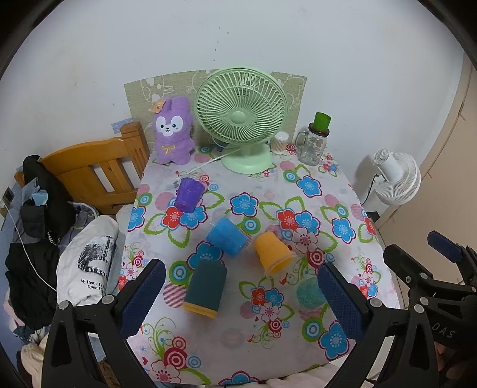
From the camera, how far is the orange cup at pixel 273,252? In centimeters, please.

~34.8 cm

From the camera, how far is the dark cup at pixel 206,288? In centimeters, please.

~31.0 cm

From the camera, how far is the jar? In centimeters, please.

~53.9 cm

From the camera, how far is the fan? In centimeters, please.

~37.1 cm

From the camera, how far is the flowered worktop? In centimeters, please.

~48.4 cm

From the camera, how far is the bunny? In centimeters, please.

~49.8 cm

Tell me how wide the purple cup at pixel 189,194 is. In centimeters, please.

~6.3 cm

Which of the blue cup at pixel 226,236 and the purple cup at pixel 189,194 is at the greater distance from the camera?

the purple cup

